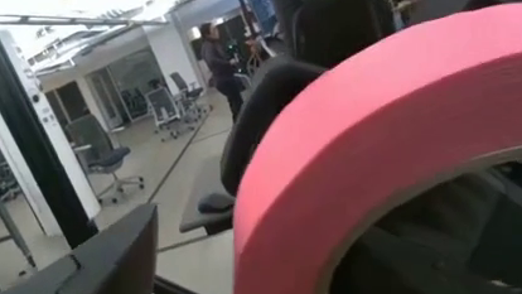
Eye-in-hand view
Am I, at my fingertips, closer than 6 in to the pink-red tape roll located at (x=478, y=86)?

Yep

